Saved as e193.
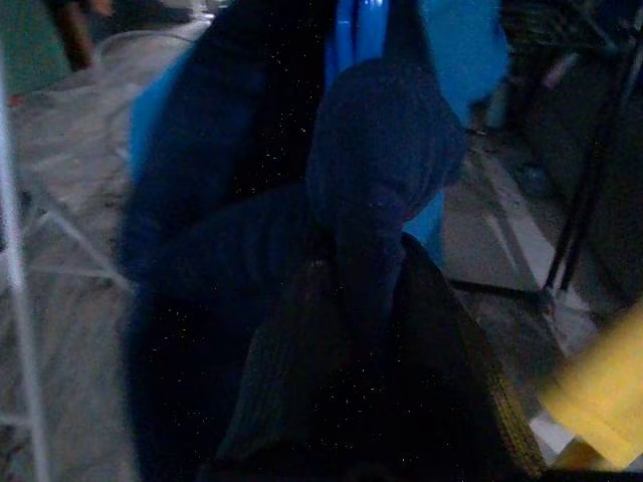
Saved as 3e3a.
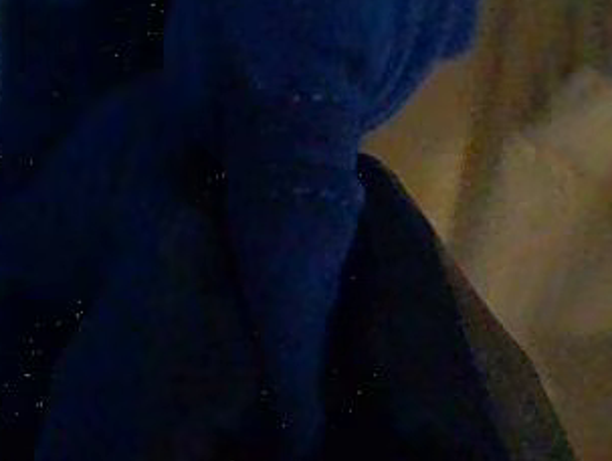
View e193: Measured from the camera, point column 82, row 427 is 715 millimeters away.
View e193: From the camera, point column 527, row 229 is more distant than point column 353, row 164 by 1004 millimeters.
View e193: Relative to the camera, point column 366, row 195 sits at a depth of 66 millimeters.
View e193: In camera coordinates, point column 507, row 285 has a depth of 949 millimeters.
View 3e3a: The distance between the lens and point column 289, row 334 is 65 millimeters.
